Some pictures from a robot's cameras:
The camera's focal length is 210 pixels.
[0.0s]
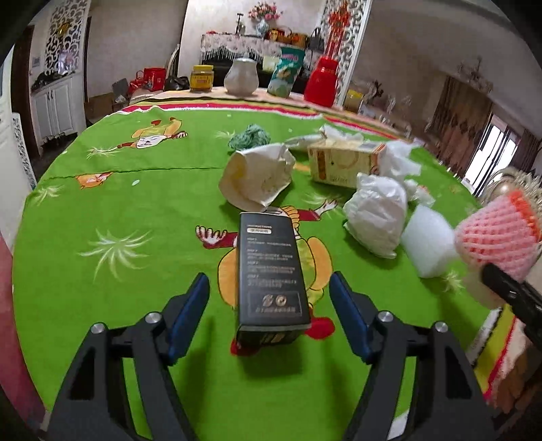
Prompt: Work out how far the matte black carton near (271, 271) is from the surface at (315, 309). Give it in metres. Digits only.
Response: 0.057

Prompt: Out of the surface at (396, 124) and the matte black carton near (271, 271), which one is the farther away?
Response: surface at (396, 124)

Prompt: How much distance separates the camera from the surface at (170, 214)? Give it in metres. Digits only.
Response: 0.186

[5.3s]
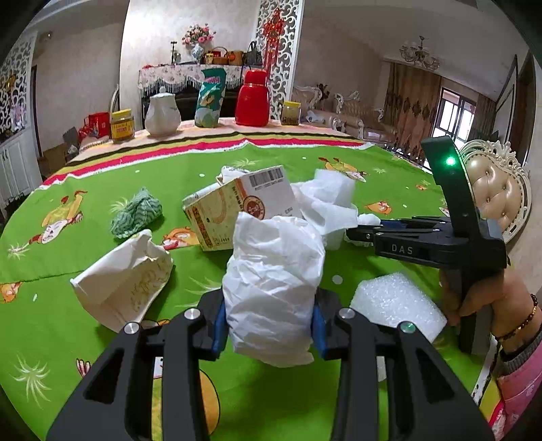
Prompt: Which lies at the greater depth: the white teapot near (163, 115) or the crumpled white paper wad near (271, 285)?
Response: white teapot

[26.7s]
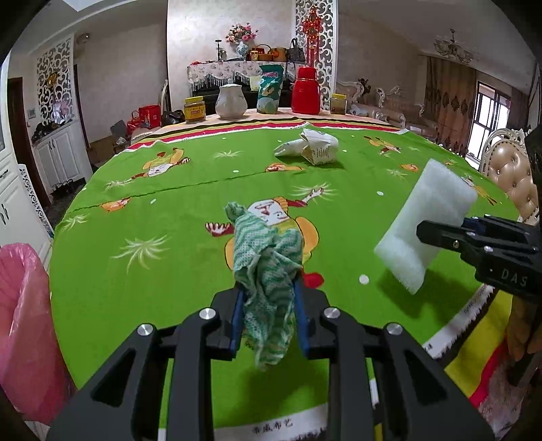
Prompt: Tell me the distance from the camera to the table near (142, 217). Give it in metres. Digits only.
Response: 0.242

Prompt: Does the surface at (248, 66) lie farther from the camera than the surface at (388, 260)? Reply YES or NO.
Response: YES

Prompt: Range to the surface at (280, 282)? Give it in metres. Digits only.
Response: 0.103

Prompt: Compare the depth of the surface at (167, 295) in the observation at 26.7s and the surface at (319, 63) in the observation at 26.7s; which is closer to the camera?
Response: surface at (167, 295) in the observation at 26.7s

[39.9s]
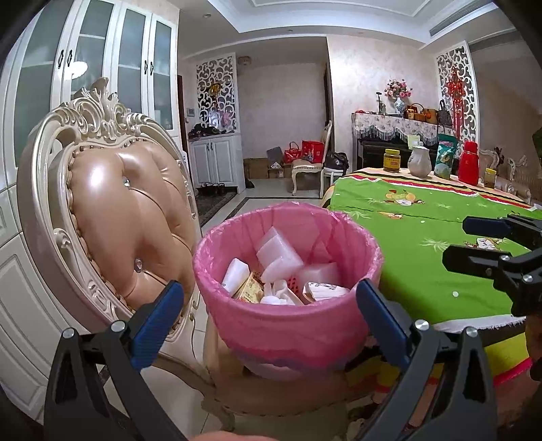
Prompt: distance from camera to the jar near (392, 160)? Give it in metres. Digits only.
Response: 0.850

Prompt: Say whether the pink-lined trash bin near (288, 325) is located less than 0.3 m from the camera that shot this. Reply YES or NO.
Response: YES

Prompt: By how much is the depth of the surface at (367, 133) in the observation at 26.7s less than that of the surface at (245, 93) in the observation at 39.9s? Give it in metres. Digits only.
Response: 3.050

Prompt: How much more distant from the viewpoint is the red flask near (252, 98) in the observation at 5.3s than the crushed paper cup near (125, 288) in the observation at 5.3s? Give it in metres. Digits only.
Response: 0.577

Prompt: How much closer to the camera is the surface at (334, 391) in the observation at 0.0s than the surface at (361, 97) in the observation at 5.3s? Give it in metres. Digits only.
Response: 3.712

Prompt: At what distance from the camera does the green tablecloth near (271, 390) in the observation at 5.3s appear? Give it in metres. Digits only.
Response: 0.109

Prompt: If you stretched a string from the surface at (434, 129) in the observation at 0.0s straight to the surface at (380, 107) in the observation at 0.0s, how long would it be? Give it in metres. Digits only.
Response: 1.970

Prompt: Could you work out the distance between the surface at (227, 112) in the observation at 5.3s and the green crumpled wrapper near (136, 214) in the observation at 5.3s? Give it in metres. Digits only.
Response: 2.379

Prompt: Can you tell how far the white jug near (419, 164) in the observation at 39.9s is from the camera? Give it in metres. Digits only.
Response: 0.763

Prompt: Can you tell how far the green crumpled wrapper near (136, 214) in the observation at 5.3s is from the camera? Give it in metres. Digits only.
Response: 0.209

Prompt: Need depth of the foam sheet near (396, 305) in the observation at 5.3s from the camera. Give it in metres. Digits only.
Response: 0.116

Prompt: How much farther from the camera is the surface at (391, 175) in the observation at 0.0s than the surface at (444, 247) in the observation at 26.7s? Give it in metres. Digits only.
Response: 0.113

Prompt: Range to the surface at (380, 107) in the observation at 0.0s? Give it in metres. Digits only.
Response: 3.142

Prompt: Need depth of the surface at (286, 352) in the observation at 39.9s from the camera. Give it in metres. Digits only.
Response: 0.178

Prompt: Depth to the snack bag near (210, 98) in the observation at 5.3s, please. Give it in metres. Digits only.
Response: 0.636

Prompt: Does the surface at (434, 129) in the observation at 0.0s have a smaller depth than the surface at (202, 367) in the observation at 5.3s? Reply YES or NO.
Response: NO

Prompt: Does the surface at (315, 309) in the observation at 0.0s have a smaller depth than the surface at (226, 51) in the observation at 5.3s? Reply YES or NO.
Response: YES

